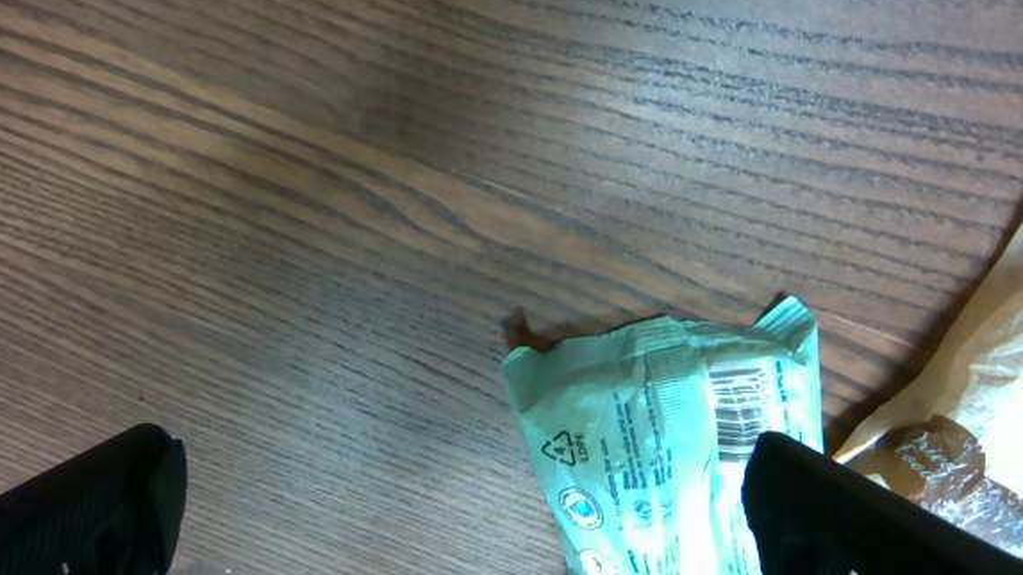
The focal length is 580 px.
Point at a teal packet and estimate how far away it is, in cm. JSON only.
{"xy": [648, 402], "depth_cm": 14.6}
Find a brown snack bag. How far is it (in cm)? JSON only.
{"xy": [934, 443], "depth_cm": 14.3}
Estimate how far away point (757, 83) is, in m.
0.141
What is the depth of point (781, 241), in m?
0.151
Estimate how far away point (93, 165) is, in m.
0.168
